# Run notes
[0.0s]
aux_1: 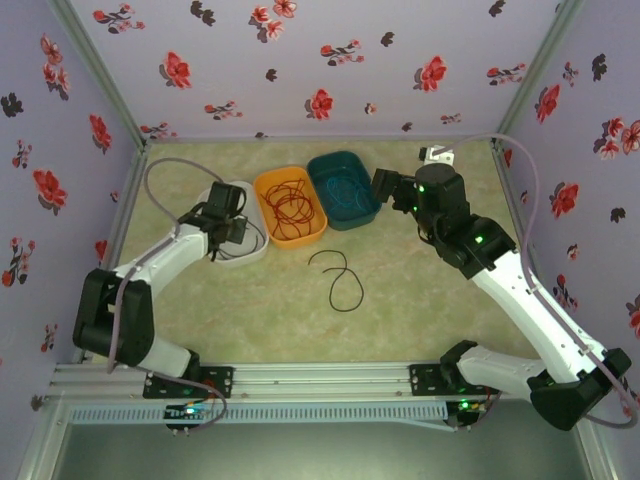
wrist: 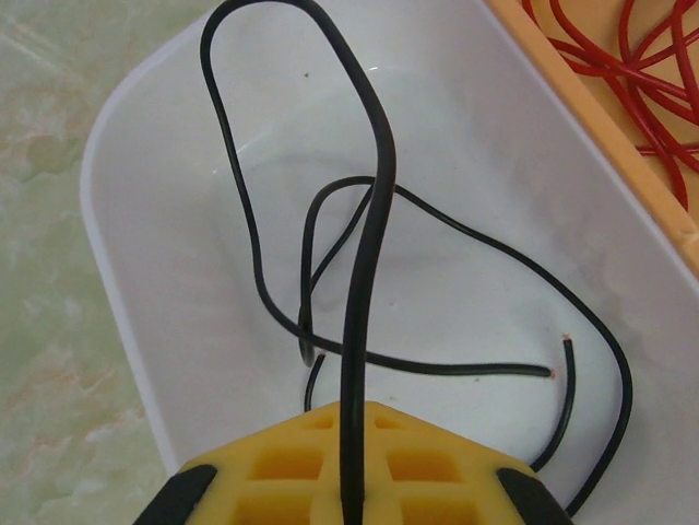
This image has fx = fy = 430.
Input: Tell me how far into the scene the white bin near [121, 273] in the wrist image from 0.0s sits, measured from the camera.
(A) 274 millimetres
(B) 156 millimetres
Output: B
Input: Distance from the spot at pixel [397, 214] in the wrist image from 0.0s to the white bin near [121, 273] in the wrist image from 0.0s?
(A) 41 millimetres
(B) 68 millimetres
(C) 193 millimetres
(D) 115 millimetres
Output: D
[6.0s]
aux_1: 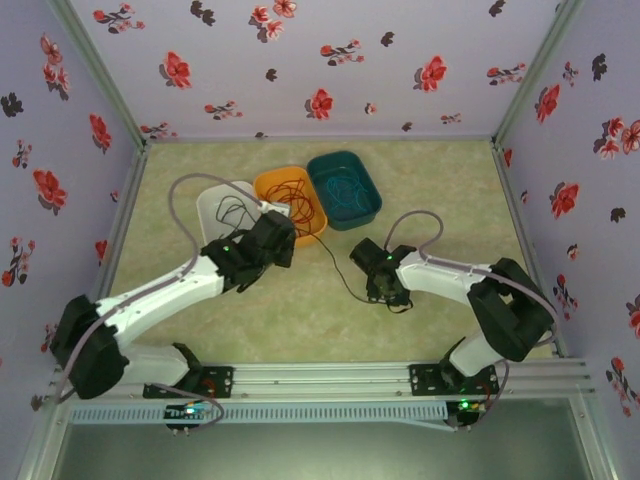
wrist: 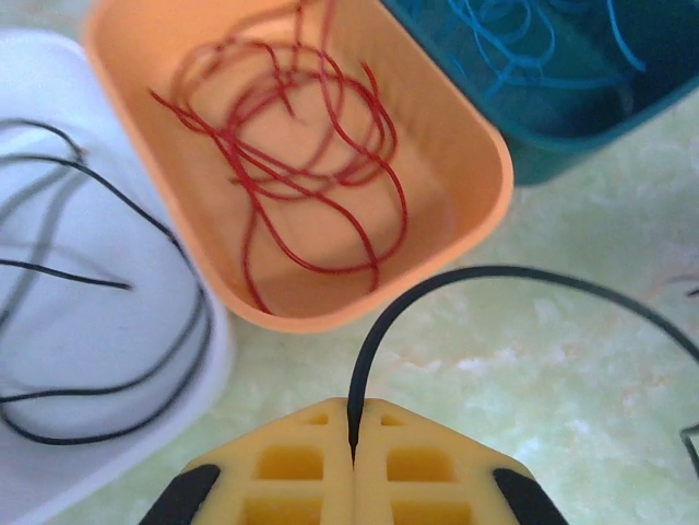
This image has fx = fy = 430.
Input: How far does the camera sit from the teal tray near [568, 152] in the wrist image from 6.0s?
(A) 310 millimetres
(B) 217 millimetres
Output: B
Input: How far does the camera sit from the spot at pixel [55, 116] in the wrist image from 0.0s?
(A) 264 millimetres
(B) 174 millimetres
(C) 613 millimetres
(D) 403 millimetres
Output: A
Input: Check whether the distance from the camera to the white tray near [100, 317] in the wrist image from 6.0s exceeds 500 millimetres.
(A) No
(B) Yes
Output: A
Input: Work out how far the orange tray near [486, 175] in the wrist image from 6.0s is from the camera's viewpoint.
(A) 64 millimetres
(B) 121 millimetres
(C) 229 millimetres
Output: C
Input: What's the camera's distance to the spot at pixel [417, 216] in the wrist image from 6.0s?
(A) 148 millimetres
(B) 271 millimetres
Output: B
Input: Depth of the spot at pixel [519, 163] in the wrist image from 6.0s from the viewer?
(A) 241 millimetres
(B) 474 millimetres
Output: A
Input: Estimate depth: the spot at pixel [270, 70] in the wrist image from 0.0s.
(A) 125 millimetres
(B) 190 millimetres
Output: B
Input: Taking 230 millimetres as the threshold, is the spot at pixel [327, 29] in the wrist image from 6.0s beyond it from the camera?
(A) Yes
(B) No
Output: A
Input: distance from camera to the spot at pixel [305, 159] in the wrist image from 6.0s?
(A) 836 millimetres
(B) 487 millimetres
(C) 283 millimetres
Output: C
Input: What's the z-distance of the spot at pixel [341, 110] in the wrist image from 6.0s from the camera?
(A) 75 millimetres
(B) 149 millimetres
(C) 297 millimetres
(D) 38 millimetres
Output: C
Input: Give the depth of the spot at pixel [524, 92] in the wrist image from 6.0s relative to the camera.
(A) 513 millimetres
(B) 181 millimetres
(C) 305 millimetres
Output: C
